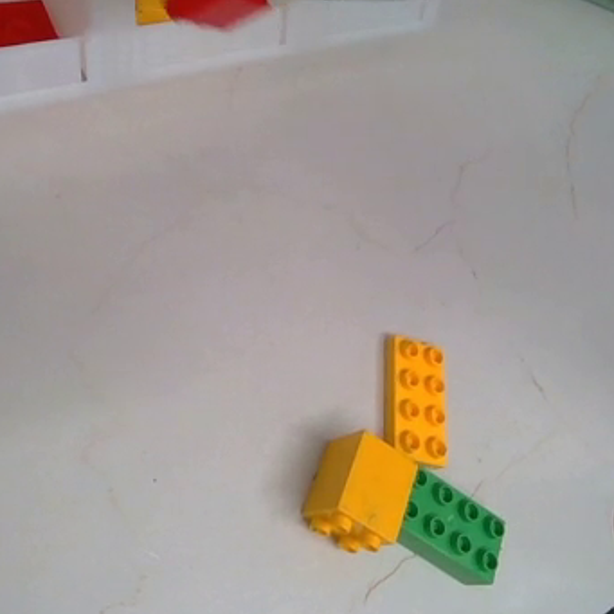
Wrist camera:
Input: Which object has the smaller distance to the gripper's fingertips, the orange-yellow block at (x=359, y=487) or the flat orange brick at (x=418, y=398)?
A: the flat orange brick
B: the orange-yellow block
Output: B
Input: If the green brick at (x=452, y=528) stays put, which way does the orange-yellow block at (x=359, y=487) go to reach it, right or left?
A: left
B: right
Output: B
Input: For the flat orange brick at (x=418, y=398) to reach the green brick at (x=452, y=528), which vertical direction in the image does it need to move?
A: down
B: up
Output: A
